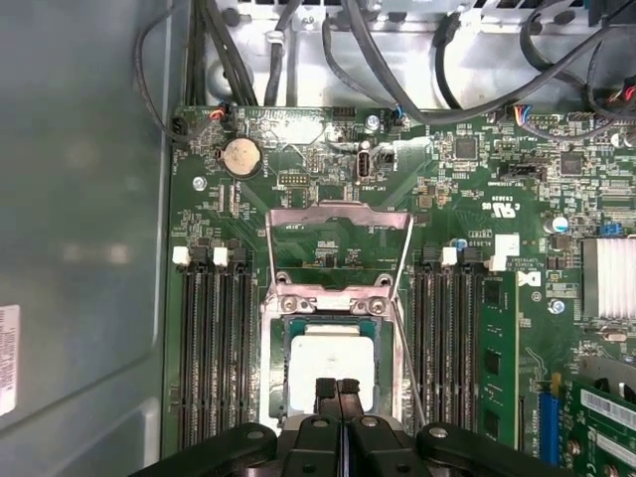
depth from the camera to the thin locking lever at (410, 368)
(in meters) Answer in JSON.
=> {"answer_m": 0.207}
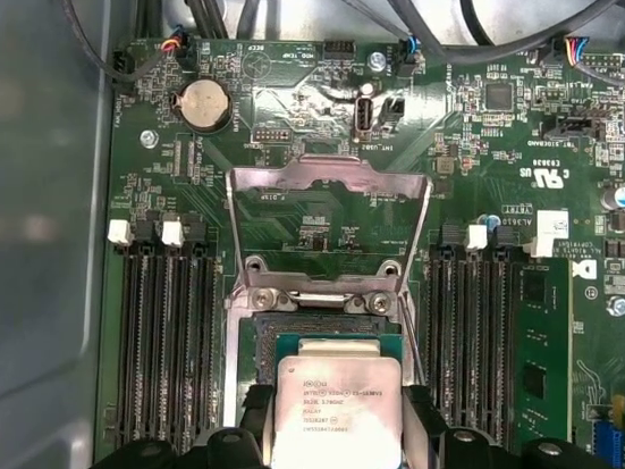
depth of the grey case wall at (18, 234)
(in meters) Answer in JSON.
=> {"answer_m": 0.136}
